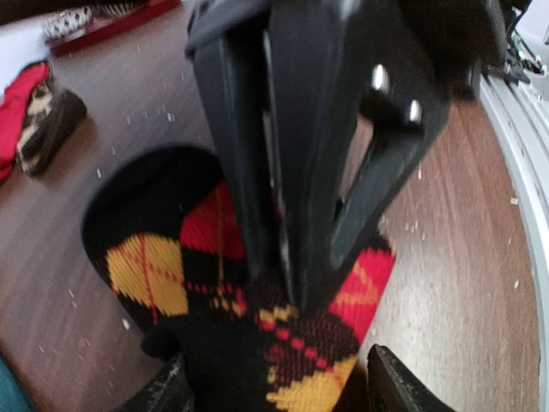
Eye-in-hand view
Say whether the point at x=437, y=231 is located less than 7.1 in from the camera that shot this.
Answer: yes
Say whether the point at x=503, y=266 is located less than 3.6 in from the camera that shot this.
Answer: no
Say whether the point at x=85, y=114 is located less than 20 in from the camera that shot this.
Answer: yes
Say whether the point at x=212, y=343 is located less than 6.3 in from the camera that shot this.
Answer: yes
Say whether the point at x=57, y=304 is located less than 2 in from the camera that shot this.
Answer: no
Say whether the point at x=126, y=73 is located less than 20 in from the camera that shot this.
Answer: yes
